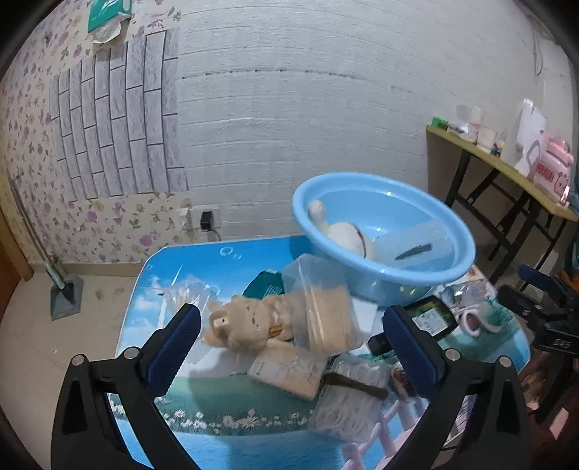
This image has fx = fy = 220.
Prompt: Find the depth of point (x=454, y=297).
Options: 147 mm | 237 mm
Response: 237 mm

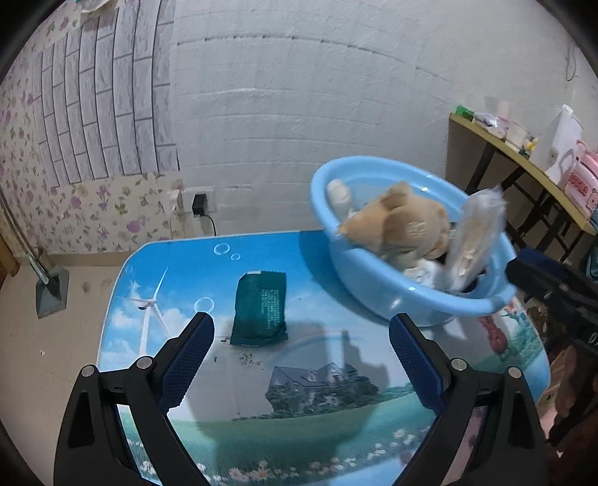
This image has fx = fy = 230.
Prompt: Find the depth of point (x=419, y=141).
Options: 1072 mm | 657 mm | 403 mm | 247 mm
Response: 657 mm

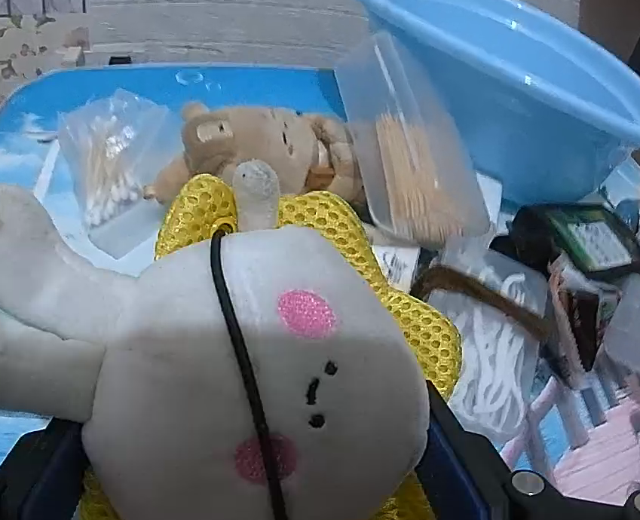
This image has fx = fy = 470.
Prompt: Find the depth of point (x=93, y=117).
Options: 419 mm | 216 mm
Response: 216 mm

